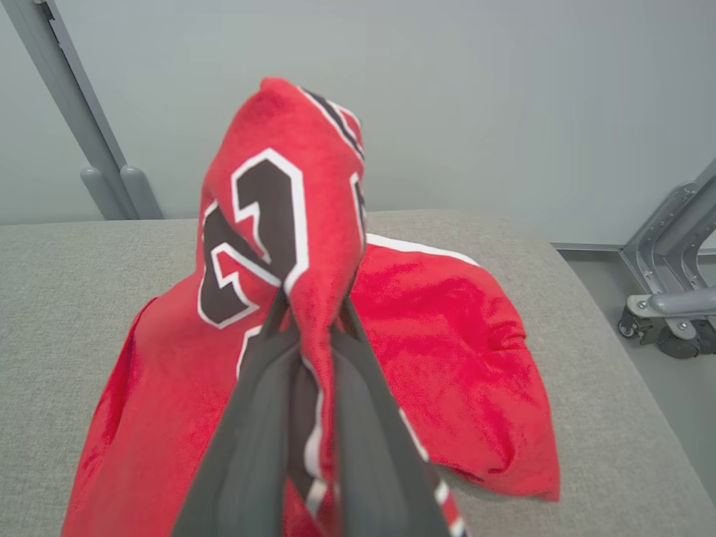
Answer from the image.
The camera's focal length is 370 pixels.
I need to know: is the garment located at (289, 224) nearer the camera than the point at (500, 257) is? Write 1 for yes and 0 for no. 1
